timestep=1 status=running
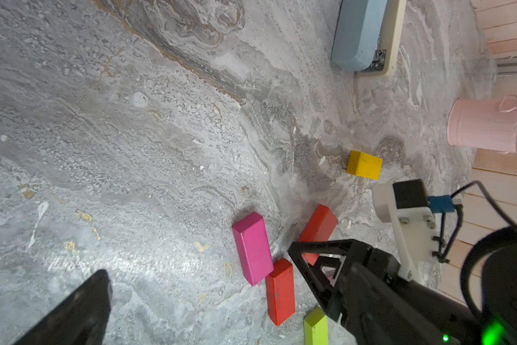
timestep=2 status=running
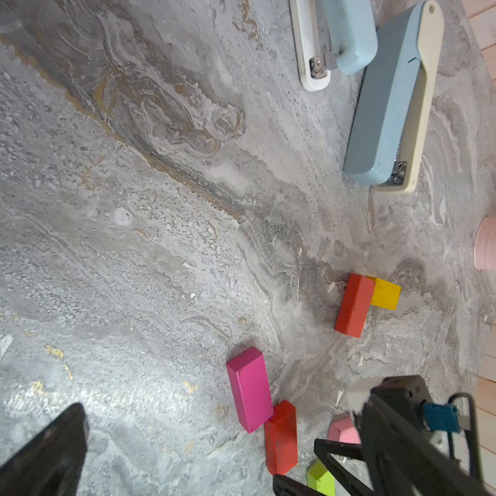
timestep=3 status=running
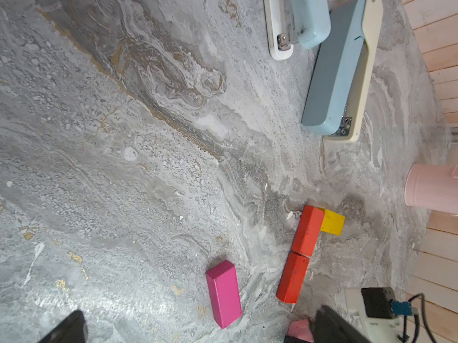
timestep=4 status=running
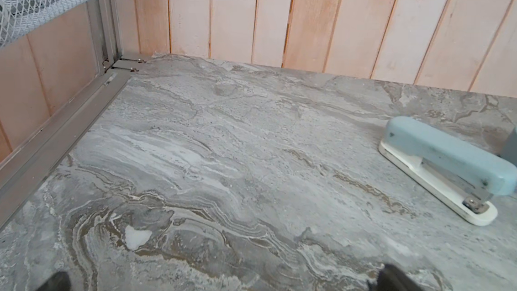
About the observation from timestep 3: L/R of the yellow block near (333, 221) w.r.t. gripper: right
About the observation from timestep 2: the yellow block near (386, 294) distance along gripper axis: 7.7 inches
